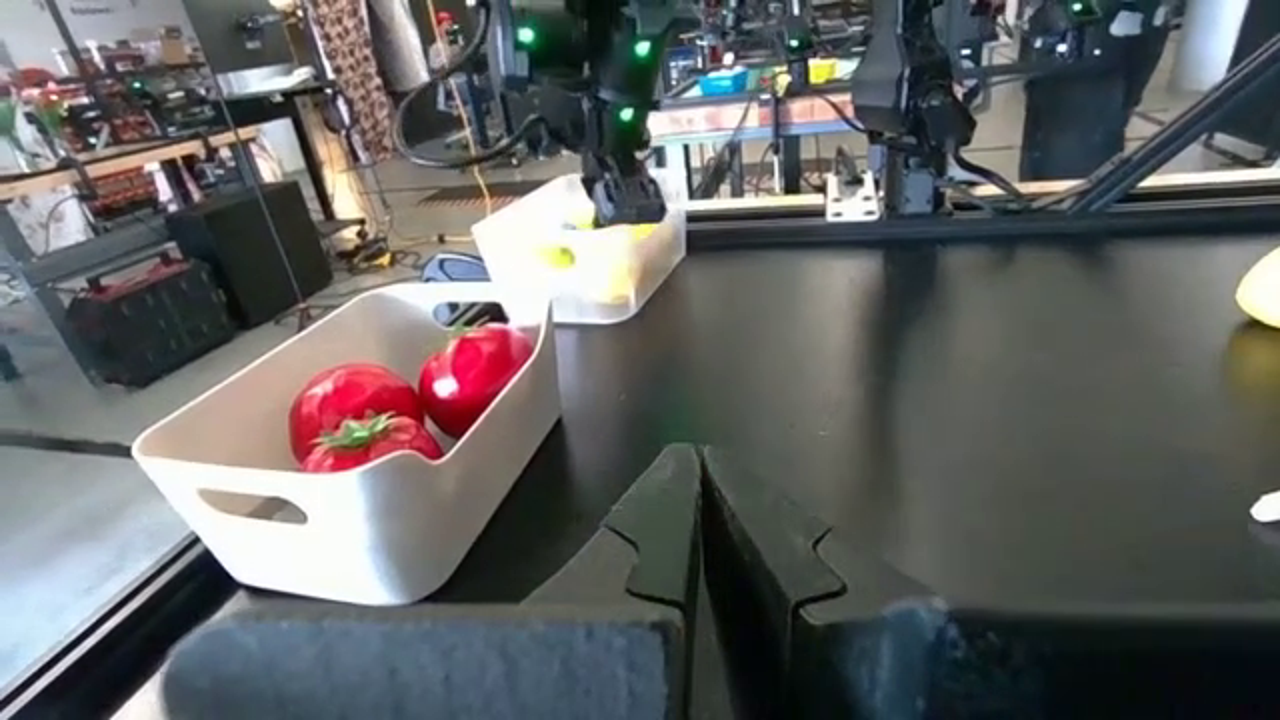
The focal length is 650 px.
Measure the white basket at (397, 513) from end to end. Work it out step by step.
Real size ≈ 19.6 cm
Edges: (217, 557), (553, 344)
Apparent size = √((553 − 217)² + (557 − 344)²) = 398 px
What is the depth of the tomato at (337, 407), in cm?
33.0
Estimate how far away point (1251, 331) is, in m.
0.393
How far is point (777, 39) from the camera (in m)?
1.674
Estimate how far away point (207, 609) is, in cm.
30.5
